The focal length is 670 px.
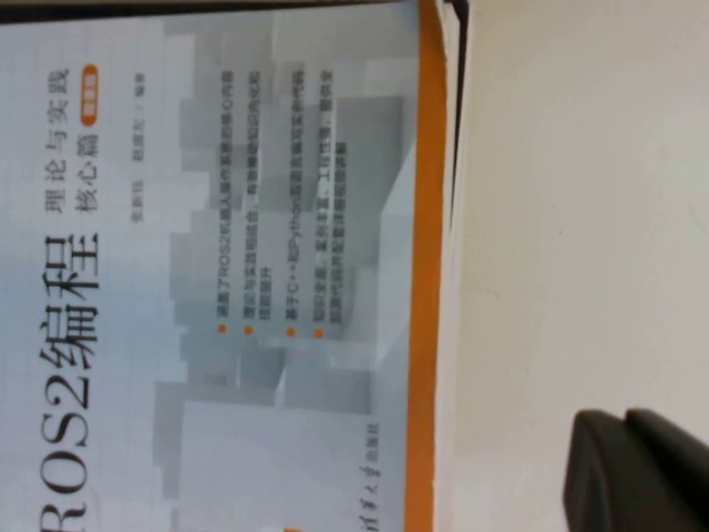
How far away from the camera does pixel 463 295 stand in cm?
27.4

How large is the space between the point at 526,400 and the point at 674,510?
187 mm

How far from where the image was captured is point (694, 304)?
257mm

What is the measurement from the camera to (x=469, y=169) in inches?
10.85

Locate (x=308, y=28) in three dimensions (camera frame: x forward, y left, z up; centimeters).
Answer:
(20.4, 1.3, 7.6)

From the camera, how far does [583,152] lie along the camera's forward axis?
0.874 feet

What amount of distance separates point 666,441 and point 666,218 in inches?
7.11

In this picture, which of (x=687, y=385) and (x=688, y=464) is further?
(x=687, y=385)

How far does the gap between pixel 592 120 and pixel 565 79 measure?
20mm

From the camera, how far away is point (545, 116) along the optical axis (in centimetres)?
27.0

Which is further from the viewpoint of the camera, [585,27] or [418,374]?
[585,27]

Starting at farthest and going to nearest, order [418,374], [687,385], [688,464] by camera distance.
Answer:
[687,385] → [418,374] → [688,464]

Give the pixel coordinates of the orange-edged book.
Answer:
[222,277]

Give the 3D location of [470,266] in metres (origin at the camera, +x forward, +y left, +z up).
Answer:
(0.274, -0.048, 0.006)

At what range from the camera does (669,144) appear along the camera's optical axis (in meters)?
0.260

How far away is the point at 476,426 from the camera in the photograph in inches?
10.68

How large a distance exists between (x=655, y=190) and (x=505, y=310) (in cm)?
7.3

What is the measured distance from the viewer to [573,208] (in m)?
0.266
